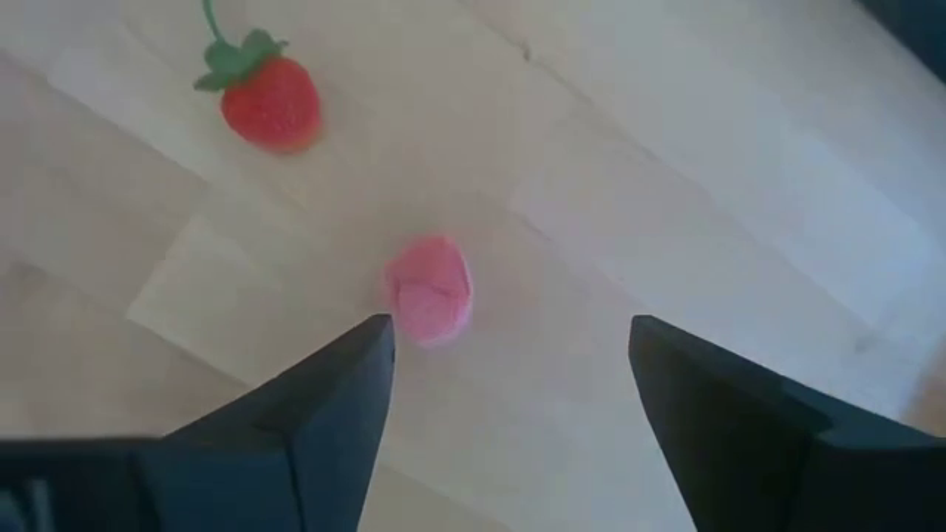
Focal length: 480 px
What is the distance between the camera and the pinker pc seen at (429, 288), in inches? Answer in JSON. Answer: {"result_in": 6.1}
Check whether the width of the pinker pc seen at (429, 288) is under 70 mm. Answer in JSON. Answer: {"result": true}
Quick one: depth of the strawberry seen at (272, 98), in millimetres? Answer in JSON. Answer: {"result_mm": 142}
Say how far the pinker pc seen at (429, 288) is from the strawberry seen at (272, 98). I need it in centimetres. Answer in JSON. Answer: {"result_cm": 7.4}
